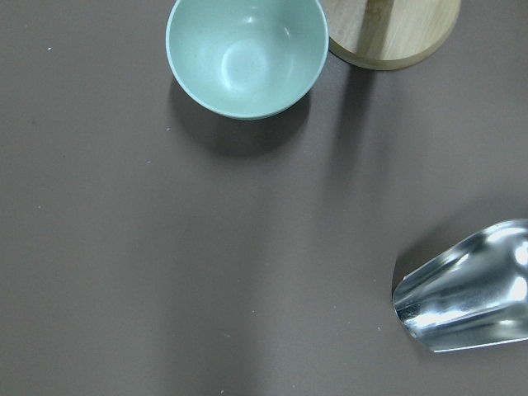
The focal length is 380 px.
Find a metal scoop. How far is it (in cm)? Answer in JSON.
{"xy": [466, 289], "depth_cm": 33.1}
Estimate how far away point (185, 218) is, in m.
0.36
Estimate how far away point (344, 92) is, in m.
0.37
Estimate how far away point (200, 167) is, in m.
0.36
